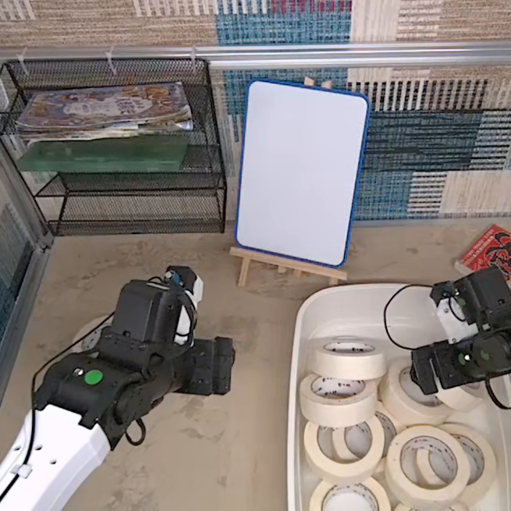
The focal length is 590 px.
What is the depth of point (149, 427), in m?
0.949
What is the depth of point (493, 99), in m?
1.070
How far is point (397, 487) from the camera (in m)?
0.813
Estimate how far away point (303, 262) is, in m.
1.053
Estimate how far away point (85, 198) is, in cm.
120.9
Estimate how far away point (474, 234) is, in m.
1.220
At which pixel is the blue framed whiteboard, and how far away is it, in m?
(307, 146), 0.970 m
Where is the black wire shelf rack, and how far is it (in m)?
(105, 147), 1.021 m
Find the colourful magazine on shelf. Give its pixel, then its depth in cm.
(88, 109), 87.0 cm
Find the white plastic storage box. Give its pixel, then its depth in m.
(388, 480), 0.838 m
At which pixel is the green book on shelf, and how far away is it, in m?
(166, 153), 1.020 m
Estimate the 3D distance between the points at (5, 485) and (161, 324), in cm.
19.6
